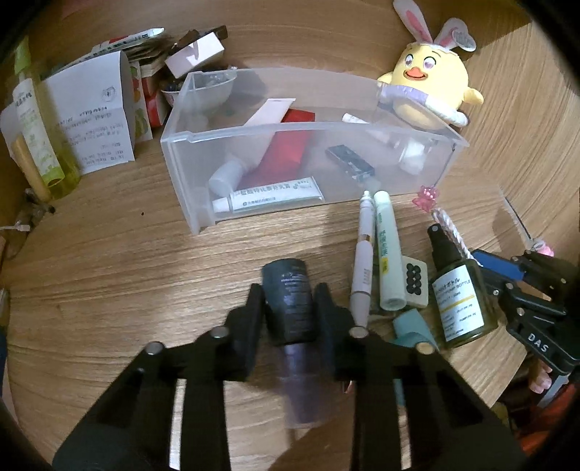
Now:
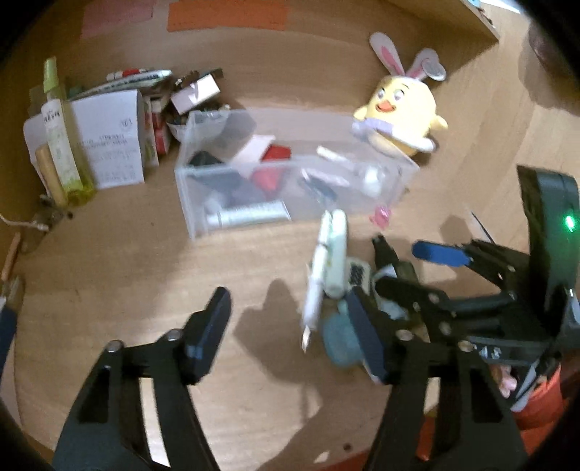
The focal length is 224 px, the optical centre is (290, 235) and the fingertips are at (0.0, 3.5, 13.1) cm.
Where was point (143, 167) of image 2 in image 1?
[132, 143]
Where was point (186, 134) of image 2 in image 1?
[182, 96]
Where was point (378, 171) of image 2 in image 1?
[425, 143]
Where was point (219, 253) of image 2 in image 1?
[229, 251]
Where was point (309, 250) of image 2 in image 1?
[350, 243]
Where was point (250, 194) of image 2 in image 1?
[268, 169]
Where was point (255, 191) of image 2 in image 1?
[275, 165]
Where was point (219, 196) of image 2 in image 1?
[228, 172]
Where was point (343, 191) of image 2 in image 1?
[380, 167]
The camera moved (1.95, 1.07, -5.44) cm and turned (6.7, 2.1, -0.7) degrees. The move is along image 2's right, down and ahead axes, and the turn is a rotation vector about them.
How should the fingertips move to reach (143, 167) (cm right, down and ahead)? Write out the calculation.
Match in image 1: (132, 143)
Lens distortion: too large to triangulate
Estimated depth ≈ 24.8 cm
Right of the camera ≈ -20.2 cm
Down from the camera ≈ -9.4 cm
Offset = (right, down, depth) − fingertips = (-20.2, -9.4, 24.8) − (0.0, 3.5, 13.1) = (-20.2, -12.9, 11.7) cm
Would the fingertips close on that exact spot? no
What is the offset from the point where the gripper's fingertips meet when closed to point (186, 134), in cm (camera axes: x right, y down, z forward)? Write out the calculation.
Match in image 1: (182, 96)
Lens distortion: too large to triangulate
Estimated depth ≈ 19.4 cm
Right of the camera ≈ -10.6 cm
Down from the camera ≈ -10.4 cm
Offset = (right, down, depth) − fingertips = (-10.6, -10.4, 19.4) − (0.0, 3.5, 13.1) = (-10.6, -13.9, 6.3) cm
Would the fingertips close on that exact spot? no
